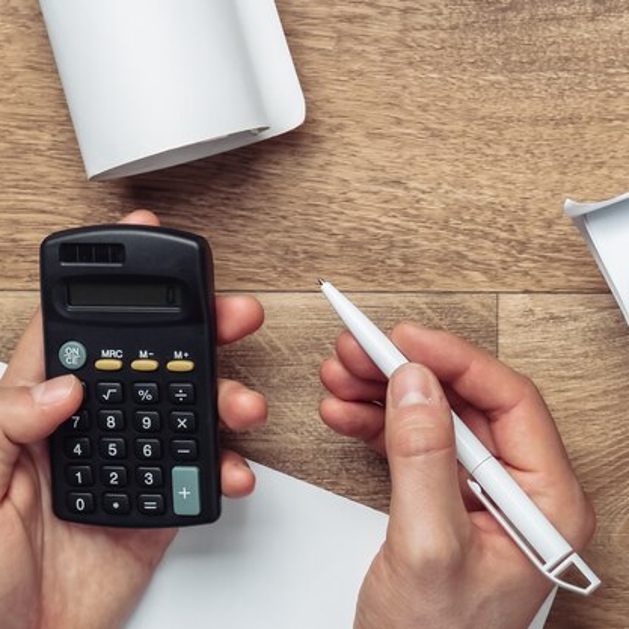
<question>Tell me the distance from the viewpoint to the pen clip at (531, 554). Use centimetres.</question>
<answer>roughly 59.4 centimetres</answer>
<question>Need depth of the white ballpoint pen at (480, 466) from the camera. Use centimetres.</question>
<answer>roughly 59.5 centimetres</answer>
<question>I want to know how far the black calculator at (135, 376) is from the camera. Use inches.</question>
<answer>roughly 23.6 inches</answer>
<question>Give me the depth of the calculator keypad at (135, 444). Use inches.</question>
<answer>roughly 23.7 inches</answer>
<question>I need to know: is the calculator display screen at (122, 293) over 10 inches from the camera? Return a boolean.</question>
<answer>true</answer>
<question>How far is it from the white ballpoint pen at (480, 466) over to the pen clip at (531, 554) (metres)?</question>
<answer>roughly 0.035 metres</answer>
